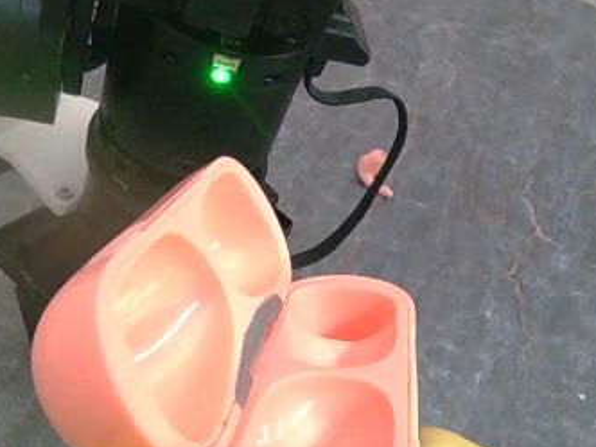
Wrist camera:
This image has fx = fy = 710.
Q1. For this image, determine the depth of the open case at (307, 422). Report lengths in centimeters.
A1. about 7.8 centimeters

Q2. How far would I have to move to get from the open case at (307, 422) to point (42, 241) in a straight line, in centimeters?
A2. about 19.3 centimeters

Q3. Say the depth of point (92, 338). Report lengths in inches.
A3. about 2.2 inches

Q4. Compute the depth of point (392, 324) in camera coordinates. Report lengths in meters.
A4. about 0.101 meters

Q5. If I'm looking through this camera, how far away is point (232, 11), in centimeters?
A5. about 15.8 centimeters

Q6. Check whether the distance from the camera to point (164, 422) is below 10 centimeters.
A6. yep

